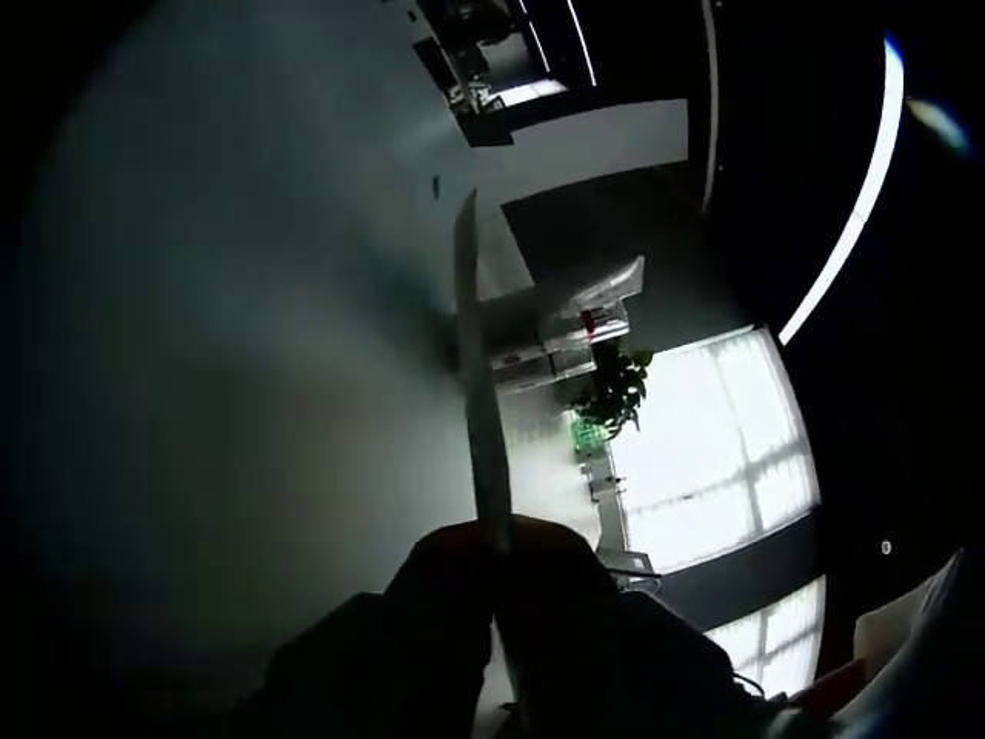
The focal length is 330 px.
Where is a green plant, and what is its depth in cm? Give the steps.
Position in the image: (610, 404)
Opposite edges: (603, 426), (627, 352)
Apparent span = √((627 - 603)² + (426 - 352)²) = 78 px
Real span ≈ 26.9 cm
Depth = focal length × real span / apparent span = 330 × 26.9 / 78 = 113.8 cm
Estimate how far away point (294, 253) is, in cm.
12.9
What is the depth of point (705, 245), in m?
2.63
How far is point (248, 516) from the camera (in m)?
0.08
